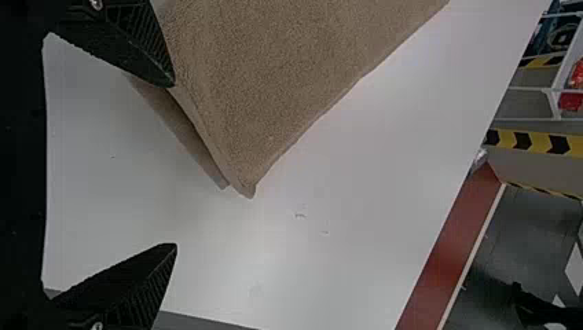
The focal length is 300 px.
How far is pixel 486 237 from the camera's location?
9.125ft

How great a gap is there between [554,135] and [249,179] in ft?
7.575

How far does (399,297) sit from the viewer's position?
50.9cm

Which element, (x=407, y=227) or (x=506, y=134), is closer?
(x=407, y=227)

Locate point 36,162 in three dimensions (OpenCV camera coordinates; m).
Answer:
(-0.084, 0.000, 0.096)

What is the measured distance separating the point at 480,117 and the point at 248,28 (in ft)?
1.566

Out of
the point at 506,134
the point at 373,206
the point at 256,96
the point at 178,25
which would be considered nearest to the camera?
the point at 178,25

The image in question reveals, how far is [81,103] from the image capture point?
8.41 inches

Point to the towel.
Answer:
[275, 76]

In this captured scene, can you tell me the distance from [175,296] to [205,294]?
3.0 centimetres

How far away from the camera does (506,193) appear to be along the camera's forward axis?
2.899 m

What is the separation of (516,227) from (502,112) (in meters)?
1.766

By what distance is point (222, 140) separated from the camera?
27.2cm

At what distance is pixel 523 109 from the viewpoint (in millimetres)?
2055

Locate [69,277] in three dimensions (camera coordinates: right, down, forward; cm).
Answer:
(-17.6, 8.8, 22.9)

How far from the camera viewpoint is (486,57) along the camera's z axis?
0.517 m

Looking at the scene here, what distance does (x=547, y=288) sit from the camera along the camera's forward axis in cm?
448.7

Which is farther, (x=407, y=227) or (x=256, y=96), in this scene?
(x=407, y=227)
